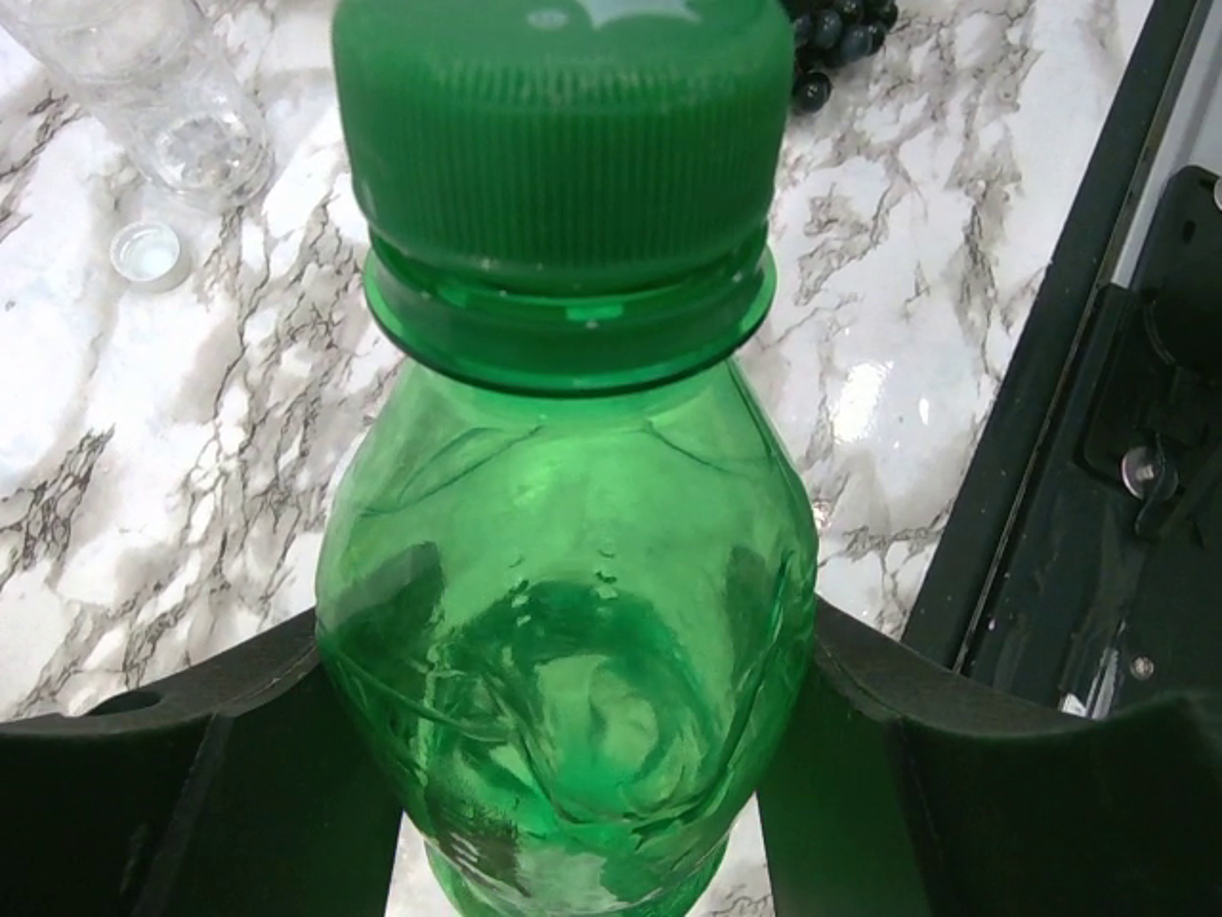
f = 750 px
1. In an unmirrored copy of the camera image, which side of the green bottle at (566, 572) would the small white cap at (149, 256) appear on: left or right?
Left
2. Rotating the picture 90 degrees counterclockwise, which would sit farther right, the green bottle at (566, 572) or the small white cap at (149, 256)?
The green bottle
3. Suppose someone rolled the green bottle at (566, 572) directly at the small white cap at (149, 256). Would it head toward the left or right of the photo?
Left
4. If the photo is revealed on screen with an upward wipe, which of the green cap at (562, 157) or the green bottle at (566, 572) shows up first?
The green bottle
